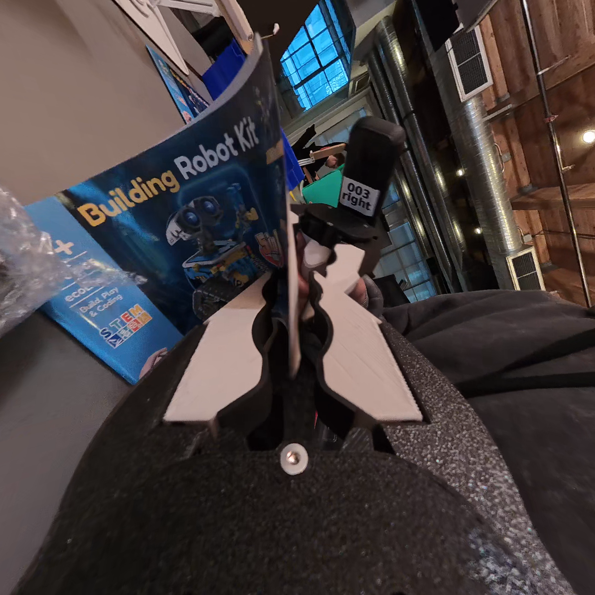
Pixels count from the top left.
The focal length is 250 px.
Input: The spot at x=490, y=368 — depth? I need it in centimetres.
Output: 28.2 centimetres.
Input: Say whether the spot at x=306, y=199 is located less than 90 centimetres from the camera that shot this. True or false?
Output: False.
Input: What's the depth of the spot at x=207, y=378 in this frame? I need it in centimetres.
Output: 7.3 centimetres.
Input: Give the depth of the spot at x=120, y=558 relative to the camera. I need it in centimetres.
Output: 3.9 centimetres.
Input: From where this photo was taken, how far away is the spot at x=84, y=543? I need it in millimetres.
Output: 43 millimetres.
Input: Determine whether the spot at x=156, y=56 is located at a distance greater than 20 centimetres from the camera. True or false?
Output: True.
